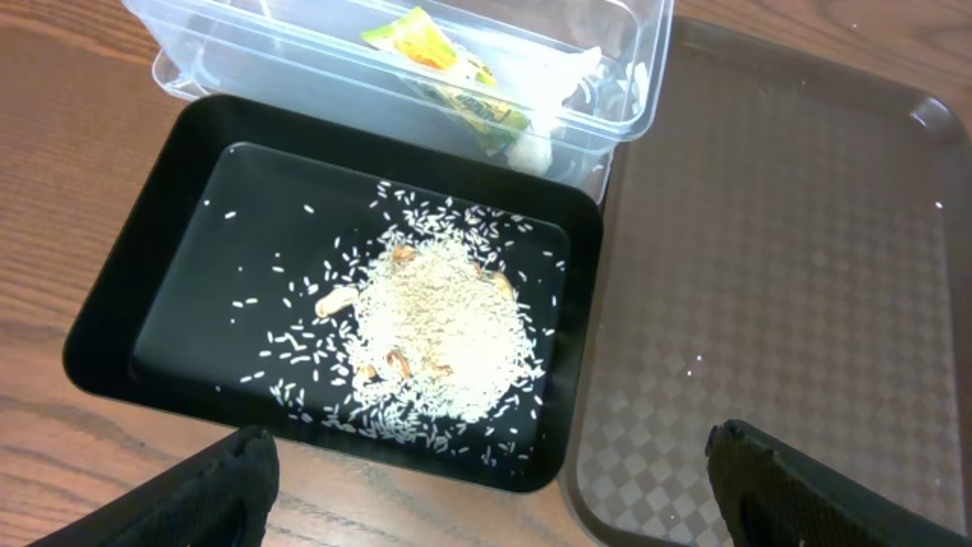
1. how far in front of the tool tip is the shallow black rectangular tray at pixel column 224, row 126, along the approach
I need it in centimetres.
26
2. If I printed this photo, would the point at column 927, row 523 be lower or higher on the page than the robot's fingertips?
lower
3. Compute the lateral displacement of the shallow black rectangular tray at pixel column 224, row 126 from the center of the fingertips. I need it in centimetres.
left by 17
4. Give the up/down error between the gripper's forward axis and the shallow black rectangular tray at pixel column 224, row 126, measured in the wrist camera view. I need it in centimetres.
up by 2
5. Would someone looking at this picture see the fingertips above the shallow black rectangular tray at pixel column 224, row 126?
no
